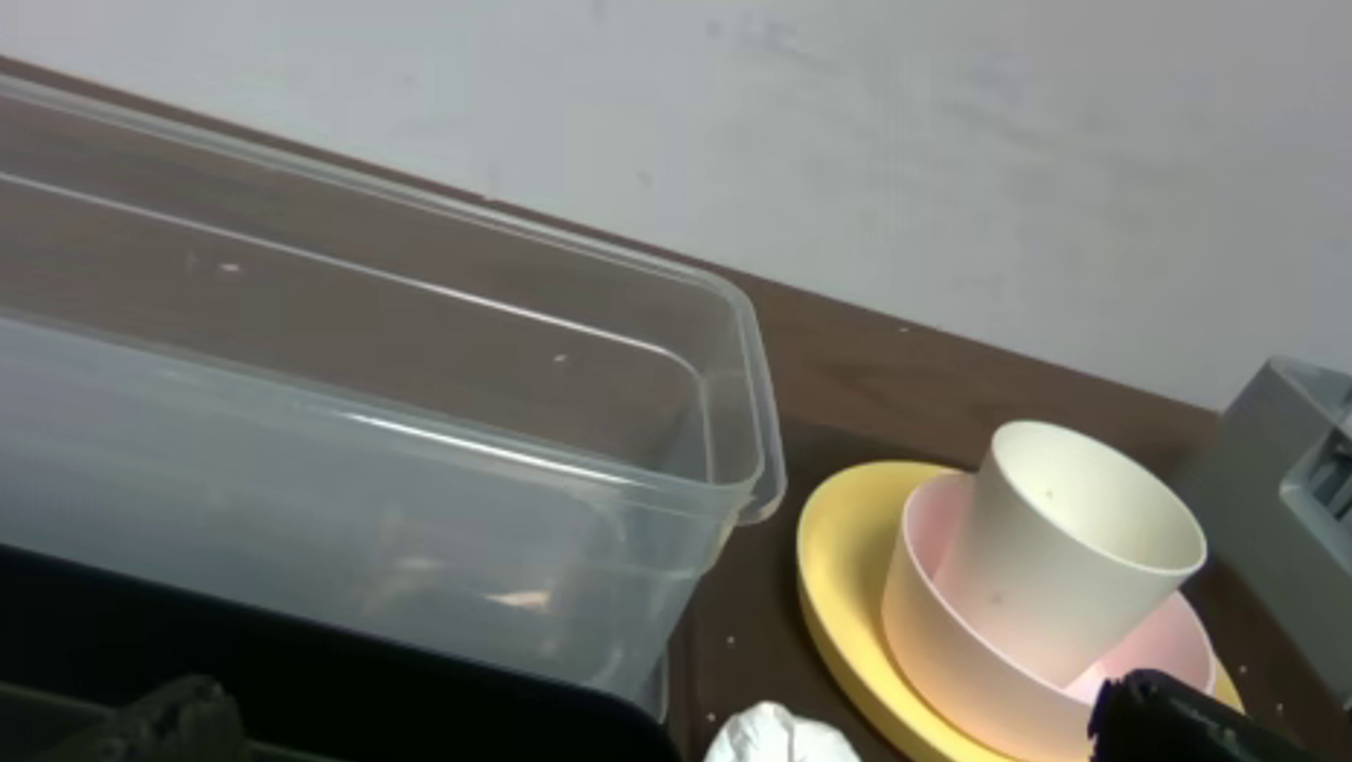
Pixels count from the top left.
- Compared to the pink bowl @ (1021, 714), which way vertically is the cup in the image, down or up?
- up
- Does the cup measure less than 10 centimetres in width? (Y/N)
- Y
